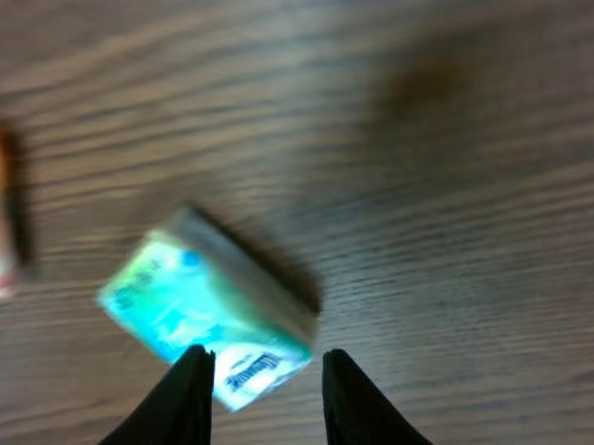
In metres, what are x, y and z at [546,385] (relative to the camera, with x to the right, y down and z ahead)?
(0.100, 0.065, 0.165)

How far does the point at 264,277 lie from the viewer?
0.157 metres

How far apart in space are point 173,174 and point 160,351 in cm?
6.7

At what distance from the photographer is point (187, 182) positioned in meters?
0.151

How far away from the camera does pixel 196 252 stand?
137mm

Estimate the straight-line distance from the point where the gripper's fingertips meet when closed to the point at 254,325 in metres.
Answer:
0.046

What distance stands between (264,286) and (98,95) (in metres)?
0.093

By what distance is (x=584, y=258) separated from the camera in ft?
0.458

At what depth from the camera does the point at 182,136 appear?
0.143m

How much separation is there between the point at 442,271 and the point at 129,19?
13.9 centimetres

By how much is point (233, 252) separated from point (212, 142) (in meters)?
0.042

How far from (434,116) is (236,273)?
8.5 centimetres

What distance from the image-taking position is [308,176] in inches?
5.58

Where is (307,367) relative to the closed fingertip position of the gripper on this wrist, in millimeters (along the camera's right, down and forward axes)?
(9, 31, 87)

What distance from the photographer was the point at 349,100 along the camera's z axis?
12.9 centimetres

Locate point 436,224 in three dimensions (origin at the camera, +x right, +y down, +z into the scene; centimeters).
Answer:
(4.8, 0.1, 14.2)

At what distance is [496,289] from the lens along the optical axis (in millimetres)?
150

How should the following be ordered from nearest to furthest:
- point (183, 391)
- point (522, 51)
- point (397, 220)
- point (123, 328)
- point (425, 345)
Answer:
point (183, 391), point (522, 51), point (397, 220), point (425, 345), point (123, 328)

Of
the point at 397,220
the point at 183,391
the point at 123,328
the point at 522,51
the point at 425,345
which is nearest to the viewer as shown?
the point at 183,391

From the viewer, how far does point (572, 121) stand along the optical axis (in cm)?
12.2

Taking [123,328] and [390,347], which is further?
[123,328]

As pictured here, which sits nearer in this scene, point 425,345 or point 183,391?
point 183,391

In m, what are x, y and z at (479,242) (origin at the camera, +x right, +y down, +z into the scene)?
(0.064, 0.007, 0.143)

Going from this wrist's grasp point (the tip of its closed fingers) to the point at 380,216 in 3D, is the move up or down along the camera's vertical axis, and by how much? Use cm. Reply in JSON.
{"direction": "up", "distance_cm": 3.6}

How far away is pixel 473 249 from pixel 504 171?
1.15 inches

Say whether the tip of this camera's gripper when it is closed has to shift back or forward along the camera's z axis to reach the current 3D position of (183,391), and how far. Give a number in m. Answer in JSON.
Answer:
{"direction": "back", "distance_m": 0.027}
